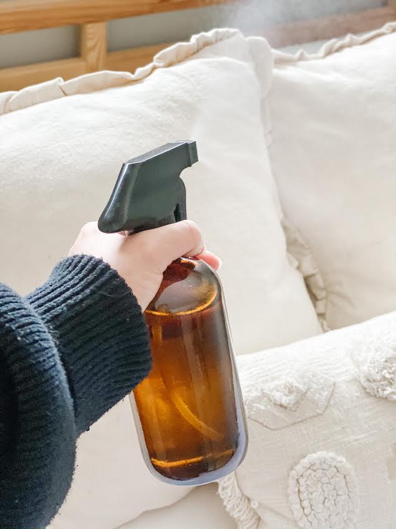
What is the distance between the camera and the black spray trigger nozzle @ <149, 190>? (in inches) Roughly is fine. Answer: 24
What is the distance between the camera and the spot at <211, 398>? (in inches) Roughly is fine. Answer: 25
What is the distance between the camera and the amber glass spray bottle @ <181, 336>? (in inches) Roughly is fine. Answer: 25
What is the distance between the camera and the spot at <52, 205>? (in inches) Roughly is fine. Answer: 33
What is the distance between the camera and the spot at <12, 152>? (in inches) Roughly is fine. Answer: 33
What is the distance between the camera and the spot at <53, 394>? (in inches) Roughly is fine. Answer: 22
